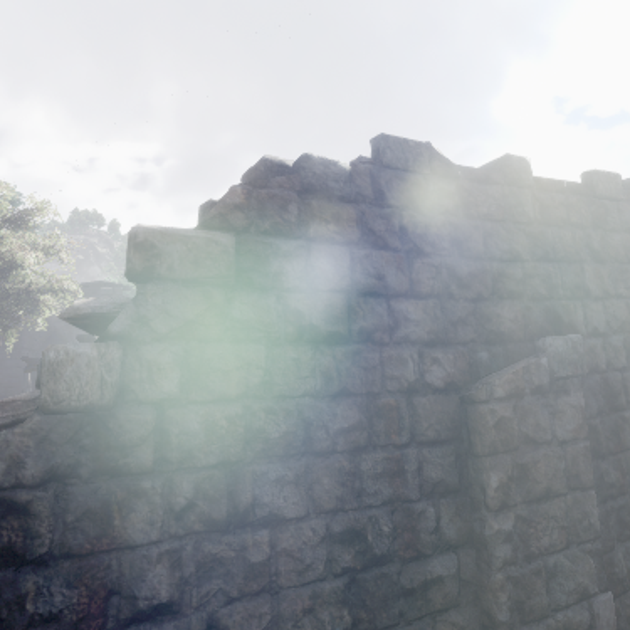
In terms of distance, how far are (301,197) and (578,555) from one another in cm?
405

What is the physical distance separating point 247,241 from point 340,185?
100 centimetres

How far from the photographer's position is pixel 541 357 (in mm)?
5025

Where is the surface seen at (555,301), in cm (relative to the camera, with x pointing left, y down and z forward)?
(-258, -15, 553)

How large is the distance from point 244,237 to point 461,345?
224cm

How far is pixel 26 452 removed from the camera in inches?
139

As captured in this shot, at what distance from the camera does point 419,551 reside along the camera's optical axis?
4.57 metres

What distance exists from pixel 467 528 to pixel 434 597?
22.9 inches

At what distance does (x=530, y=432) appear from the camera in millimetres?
4882

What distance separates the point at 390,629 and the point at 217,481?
1777mm

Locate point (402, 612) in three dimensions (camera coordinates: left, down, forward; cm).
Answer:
(-70, 221, 445)

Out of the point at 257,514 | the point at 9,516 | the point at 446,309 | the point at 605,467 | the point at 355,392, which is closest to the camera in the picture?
the point at 9,516

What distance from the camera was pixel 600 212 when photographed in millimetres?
6080

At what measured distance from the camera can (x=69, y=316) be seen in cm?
390

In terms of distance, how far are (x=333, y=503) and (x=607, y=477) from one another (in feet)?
10.4

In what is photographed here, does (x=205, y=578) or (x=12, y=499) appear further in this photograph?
(x=205, y=578)

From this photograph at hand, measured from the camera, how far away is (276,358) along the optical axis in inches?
167

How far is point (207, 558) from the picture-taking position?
3906 mm

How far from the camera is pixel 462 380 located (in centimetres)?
495

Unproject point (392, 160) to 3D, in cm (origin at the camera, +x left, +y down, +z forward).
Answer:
(-74, -148, 491)

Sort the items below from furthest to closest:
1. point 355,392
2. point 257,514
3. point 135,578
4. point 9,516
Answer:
point 355,392 → point 257,514 → point 135,578 → point 9,516

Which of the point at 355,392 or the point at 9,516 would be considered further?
the point at 355,392

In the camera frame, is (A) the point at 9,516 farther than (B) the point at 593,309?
No
